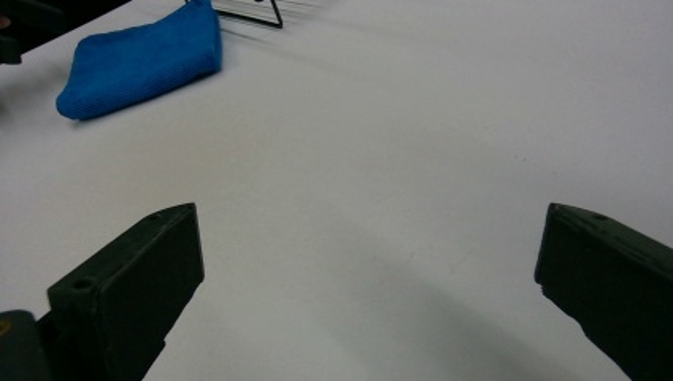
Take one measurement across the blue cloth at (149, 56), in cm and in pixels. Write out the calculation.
Real span ≈ 15.4 cm
Endpoints: (66, 86), (219, 33)
Apparent span = √((219 − 66)² + (86 − 33)²) = 162 px
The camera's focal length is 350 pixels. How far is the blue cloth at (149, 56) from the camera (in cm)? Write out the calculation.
Depth = focal length × real span / apparent span = 350 × 15.4 / 162 = 33.3 cm
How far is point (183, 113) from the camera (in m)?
0.28
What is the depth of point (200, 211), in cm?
20.6
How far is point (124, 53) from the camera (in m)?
0.35
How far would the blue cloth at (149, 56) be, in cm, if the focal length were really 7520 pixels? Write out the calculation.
Depth = focal length × real span / apparent span = 7520 × 15.4 / 162 = 714.9 cm
